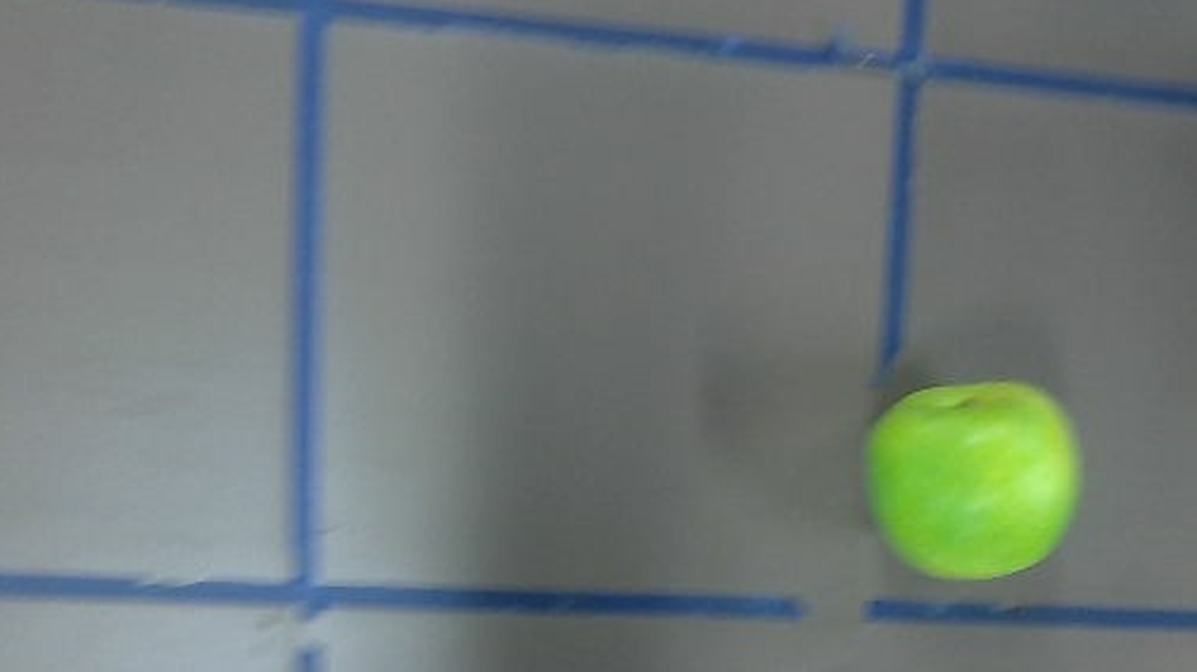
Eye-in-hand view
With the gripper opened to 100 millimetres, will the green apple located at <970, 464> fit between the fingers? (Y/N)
Y
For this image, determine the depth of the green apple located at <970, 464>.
41.1 centimetres
